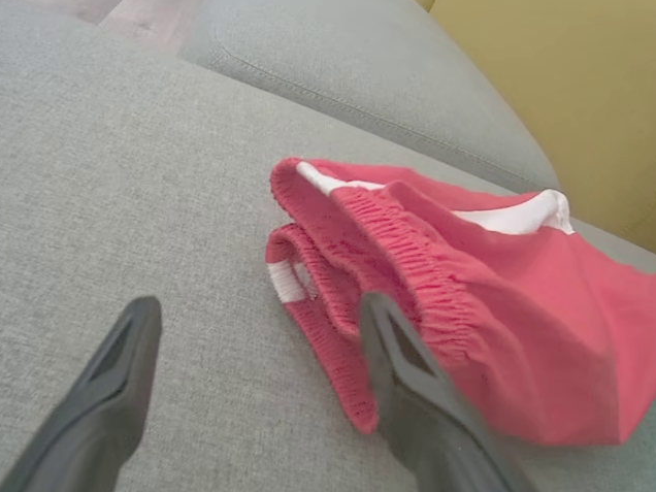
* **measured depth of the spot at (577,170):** 81.4 cm
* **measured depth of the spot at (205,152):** 29.6 cm
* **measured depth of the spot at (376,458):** 19.4 cm
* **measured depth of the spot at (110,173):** 24.3 cm
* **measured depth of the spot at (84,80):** 30.7 cm
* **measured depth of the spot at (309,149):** 36.4 cm
